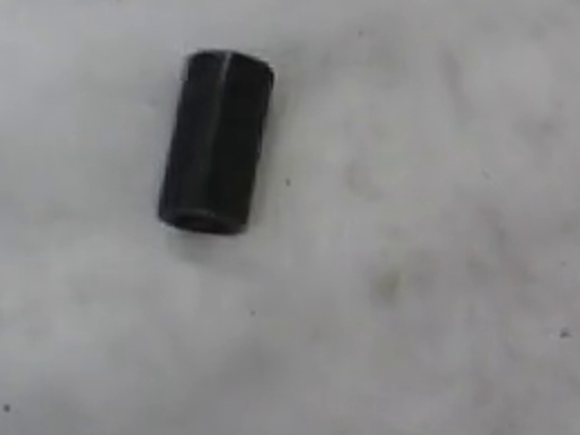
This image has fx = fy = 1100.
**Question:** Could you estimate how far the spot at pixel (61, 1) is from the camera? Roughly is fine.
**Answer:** 22 cm

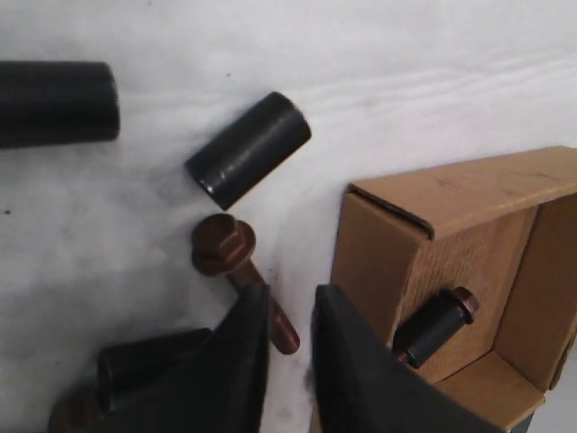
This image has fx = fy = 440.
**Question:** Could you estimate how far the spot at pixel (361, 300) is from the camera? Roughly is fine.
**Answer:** 16 cm

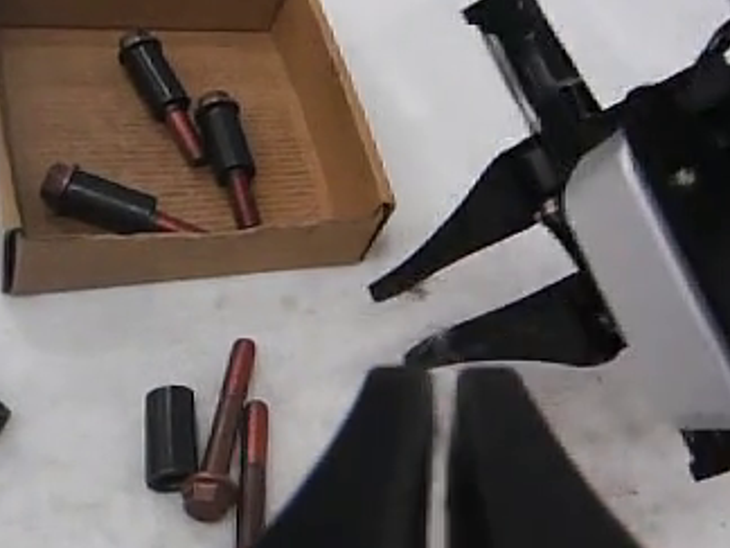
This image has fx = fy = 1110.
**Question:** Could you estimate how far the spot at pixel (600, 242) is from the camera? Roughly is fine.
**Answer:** 25 cm

